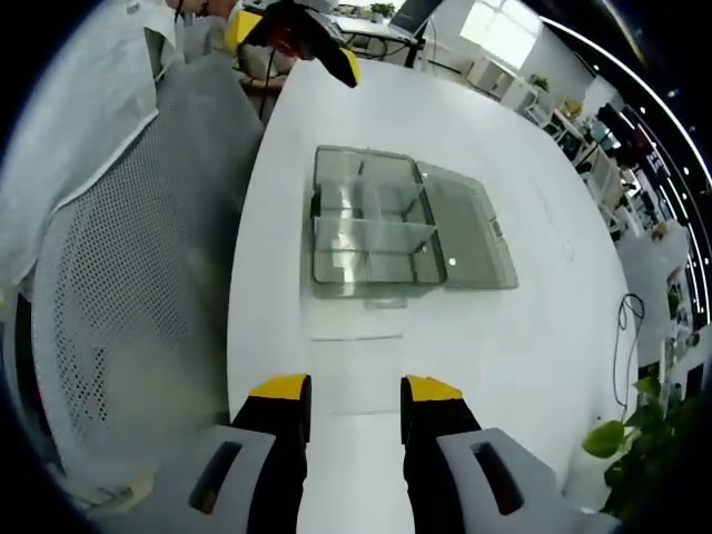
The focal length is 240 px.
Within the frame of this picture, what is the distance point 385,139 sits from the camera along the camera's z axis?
33.8 cm

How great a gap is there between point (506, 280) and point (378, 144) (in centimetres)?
27.1

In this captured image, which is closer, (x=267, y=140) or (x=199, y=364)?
(x=199, y=364)

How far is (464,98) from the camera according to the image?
0.549m

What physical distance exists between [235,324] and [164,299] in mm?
71

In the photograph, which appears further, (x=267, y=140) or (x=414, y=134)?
(x=414, y=134)

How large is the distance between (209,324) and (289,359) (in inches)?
3.26

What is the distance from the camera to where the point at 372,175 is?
0.911 feet

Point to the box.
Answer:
(373, 217)

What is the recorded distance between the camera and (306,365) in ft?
0.630

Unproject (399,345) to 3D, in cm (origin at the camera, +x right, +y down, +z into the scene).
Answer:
(4.1, 6.9, 21.5)

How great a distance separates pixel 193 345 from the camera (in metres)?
0.158

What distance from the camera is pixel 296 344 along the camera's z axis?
0.648ft

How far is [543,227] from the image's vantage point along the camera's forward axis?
35.2 centimetres

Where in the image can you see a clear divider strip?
[356,376]

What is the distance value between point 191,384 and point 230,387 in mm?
37

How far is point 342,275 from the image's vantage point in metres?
0.229

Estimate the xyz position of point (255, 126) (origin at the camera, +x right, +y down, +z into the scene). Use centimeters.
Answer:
(-15.6, -22.5, 28.6)

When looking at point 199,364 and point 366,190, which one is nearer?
point 199,364
